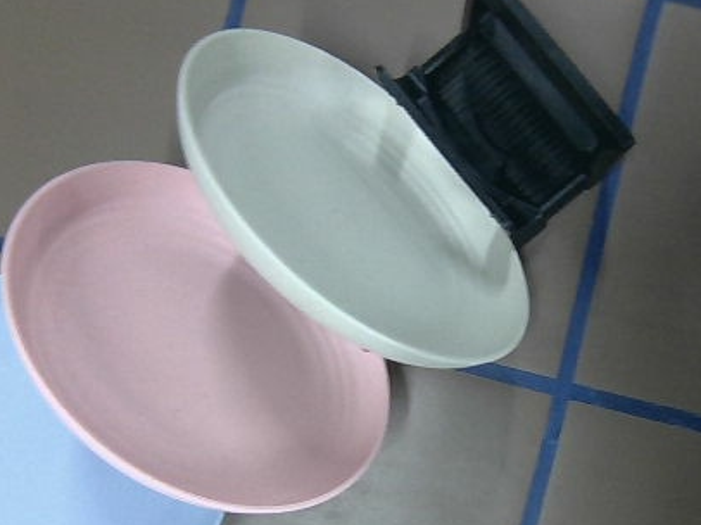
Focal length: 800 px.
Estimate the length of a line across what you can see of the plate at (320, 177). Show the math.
True size ~ 19.1 cm
Opposite edges: (204, 39), (475, 363)
Size in the image = sqrt((475 - 204)**2 + (363 - 39)**2) = 422 px
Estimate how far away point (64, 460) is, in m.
0.457
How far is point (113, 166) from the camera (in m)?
0.399
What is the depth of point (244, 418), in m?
0.404
